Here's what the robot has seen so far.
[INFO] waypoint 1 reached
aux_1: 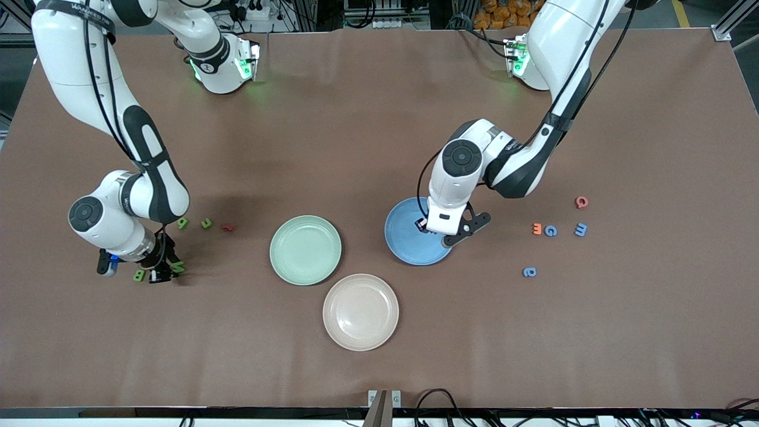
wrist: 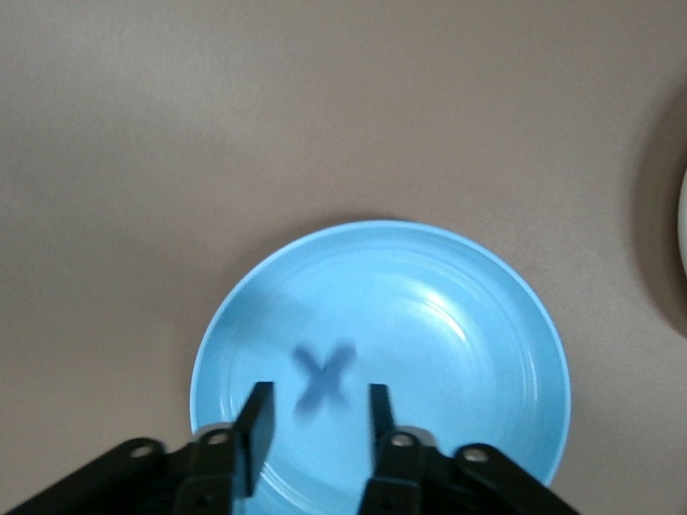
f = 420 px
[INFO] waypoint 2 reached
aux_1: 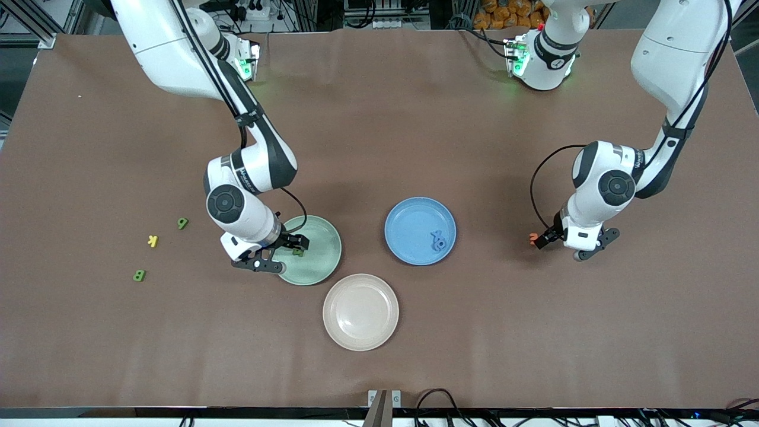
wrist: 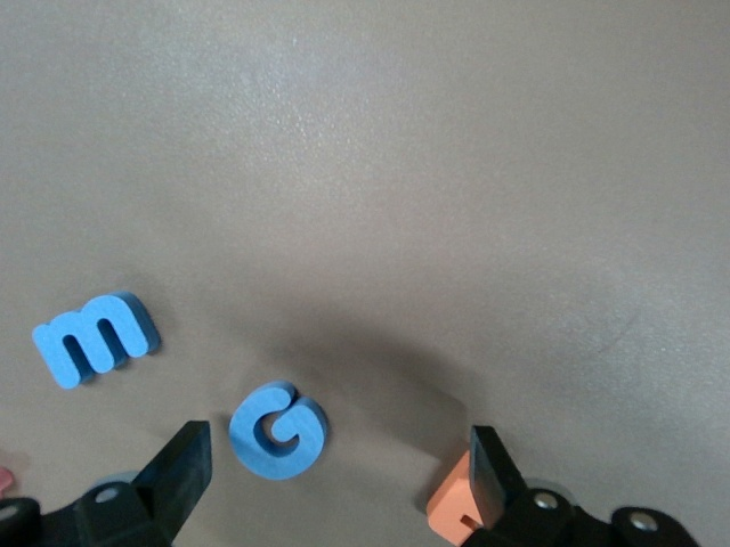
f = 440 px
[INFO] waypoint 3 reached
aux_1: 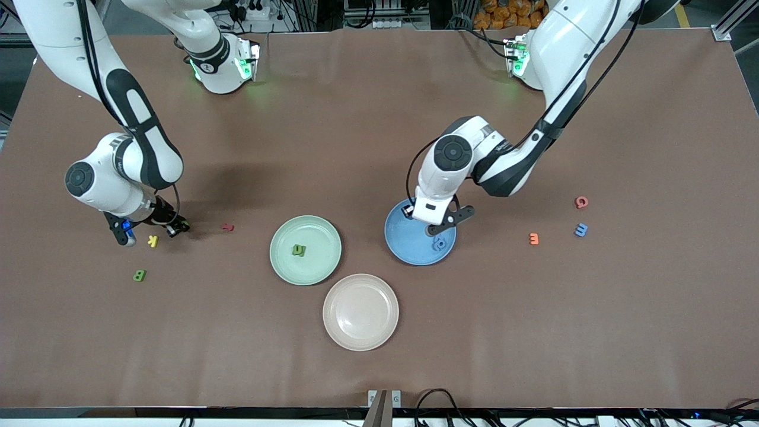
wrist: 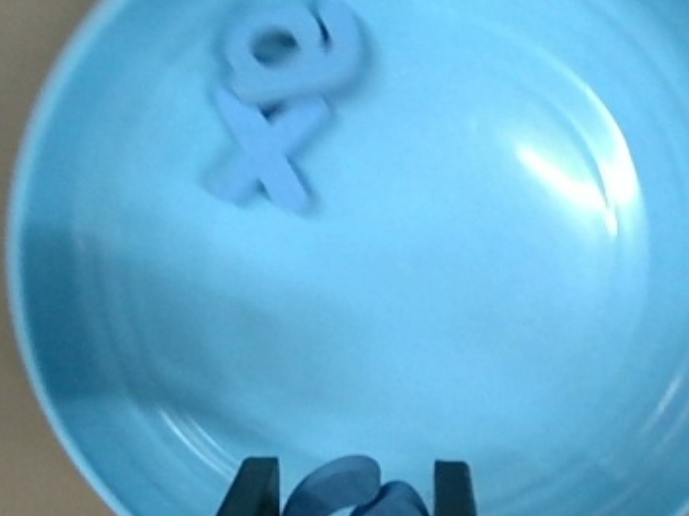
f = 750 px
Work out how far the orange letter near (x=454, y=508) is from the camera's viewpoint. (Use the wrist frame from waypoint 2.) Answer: Along the camera's viewing axis, the orange letter near (x=454, y=508) is 0.15 m out.
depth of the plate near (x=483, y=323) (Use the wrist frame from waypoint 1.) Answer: The depth at the plate near (x=483, y=323) is 0.23 m.
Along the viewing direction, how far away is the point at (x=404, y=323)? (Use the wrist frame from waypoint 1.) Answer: The point at (x=404, y=323) is at a depth of 0.23 m.
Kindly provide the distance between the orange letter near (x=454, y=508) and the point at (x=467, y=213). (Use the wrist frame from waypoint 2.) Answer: Going straight from the orange letter near (x=454, y=508) to the point at (x=467, y=213) covers 0.10 m.
